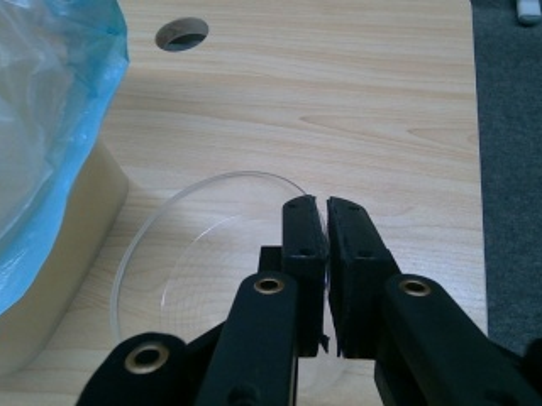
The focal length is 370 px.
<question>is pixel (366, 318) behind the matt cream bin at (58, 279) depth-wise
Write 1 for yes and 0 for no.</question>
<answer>0</answer>
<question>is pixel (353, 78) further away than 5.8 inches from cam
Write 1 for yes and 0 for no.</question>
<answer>1</answer>
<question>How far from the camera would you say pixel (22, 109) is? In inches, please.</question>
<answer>5.9 inches</answer>
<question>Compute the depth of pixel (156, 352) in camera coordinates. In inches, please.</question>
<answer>2.3 inches</answer>
